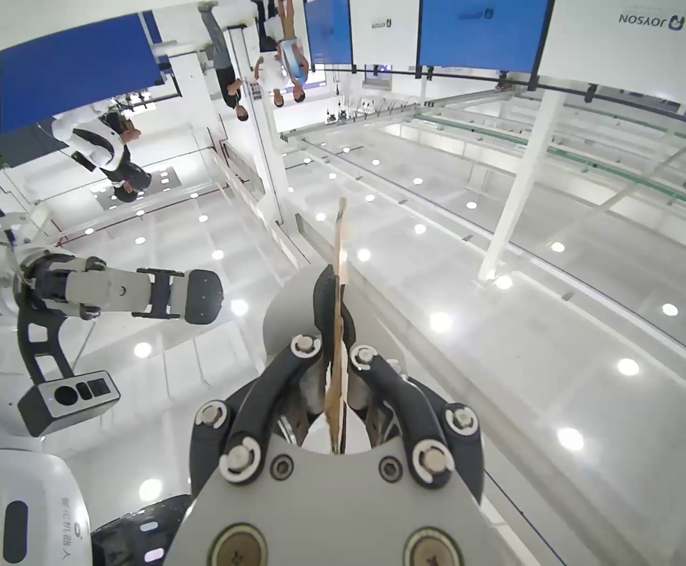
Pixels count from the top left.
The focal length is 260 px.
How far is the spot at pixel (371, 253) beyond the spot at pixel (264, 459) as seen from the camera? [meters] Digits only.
4.92
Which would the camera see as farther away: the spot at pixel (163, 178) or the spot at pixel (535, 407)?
spot at pixel (163, 178)
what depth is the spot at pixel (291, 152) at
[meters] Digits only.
6.43
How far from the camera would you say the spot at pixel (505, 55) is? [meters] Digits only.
2.20
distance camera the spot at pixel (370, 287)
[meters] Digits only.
4.70
